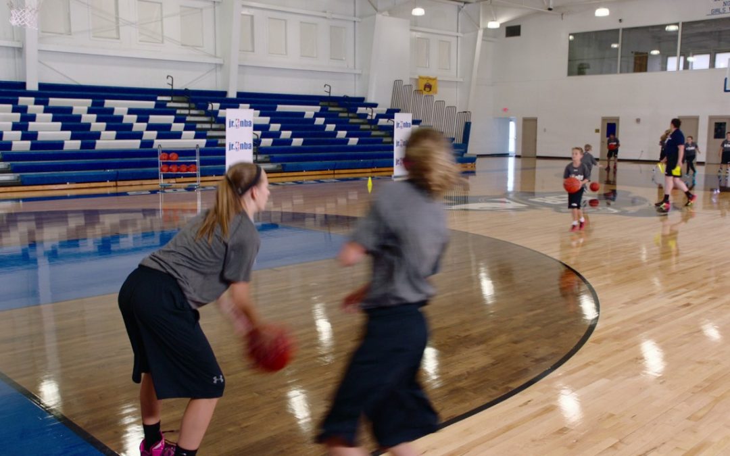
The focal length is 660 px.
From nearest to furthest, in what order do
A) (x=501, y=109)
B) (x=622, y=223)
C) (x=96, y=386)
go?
(x=96, y=386)
(x=622, y=223)
(x=501, y=109)

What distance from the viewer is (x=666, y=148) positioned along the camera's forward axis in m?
12.6

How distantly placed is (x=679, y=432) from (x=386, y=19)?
25.9 meters

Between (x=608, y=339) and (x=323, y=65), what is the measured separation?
23.1 m

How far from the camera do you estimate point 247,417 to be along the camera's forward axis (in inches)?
147

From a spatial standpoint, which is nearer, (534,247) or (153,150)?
(534,247)

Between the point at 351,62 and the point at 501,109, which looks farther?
the point at 501,109

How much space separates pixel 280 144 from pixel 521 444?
19630 millimetres

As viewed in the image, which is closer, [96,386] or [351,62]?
[96,386]

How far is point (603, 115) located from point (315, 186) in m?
18.6

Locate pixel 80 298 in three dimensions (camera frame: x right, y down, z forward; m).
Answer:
(-2.73, 0.68, 6.36)

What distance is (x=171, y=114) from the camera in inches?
827

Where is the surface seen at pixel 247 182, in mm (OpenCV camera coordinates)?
(-502, -197, 2842)

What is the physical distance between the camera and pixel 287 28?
83.8 feet

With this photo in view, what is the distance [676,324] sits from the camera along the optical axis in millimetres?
5520

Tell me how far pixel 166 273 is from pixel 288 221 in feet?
28.7

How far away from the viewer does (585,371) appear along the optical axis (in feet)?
14.6

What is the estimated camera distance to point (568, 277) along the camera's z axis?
730 cm

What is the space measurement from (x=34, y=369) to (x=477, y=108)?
105 feet

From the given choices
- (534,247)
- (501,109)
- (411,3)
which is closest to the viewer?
(534,247)

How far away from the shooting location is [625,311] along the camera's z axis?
5.92 m

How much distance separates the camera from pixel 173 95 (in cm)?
2230

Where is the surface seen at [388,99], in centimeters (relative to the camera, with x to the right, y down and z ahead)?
(100, -549, 2836)
